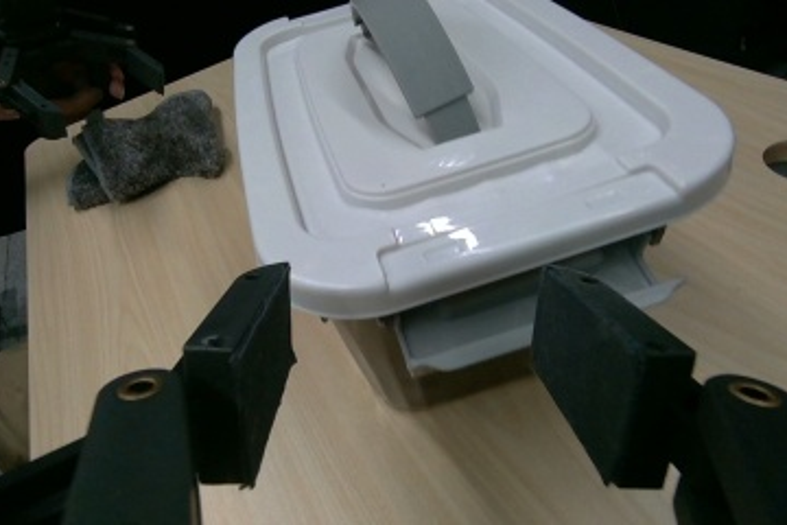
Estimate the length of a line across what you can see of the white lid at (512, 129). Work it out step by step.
Physical span ≈ 17.8 cm
Opposite edges: (244, 186), (696, 91)
Span in pixels = √((696 − 244)² + (186 − 91)²) = 462 px
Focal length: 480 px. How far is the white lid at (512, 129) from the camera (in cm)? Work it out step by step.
Distance = focal length × physical span ÷ span in pixels = 480 × 17.8 ÷ 462 = 18.5 cm
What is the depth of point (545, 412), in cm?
23.8
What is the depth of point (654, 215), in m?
0.152
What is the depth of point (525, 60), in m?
0.225
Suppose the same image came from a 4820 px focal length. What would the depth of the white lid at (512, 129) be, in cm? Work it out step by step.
Distance = focal length × physical span ÷ span in pixels = 4820 × 17.8 ÷ 462 = 185.7 cm
